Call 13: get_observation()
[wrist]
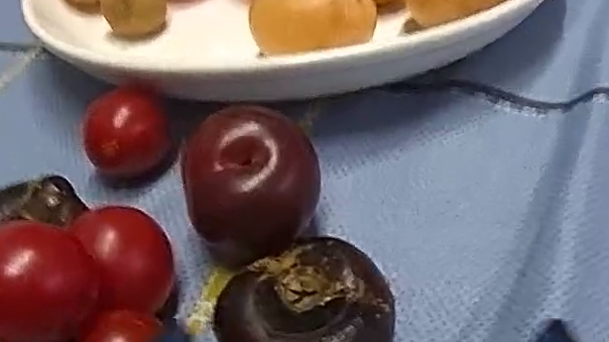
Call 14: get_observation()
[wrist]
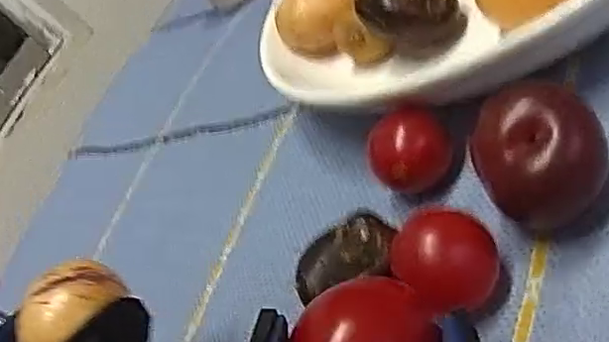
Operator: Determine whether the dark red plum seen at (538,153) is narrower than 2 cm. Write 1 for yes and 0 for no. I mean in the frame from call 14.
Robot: 0
